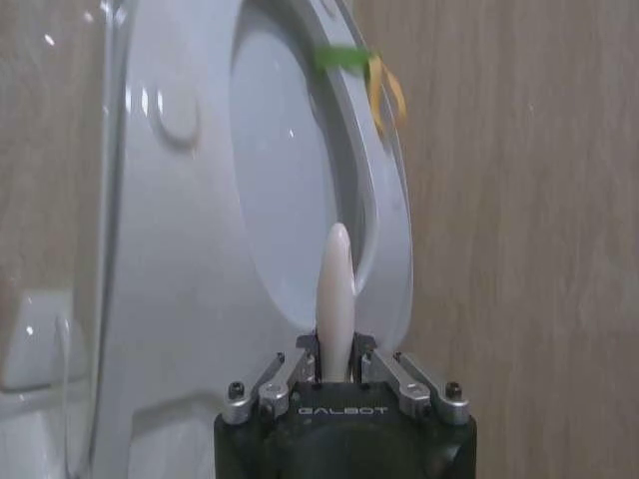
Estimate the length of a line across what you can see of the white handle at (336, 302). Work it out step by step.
Real span ≈ 2.2 cm
Endpoints: (317, 301), (355, 303)
Apparent span = √((355 − 317)² + (303 − 301)²) = 38 px
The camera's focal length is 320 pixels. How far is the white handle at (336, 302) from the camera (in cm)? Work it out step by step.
Distance from the camera = focal length × real span ÷ apparent span = 320 × 2.2 ÷ 38 = 18.5 cm
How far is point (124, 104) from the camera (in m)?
0.206
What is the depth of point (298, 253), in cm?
40.7
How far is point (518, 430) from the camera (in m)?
0.660
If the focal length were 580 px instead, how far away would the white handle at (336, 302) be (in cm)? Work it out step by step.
Distance from the camera = focal length × real span ÷ apparent span = 580 × 2.2 ÷ 38 = 33.6 cm
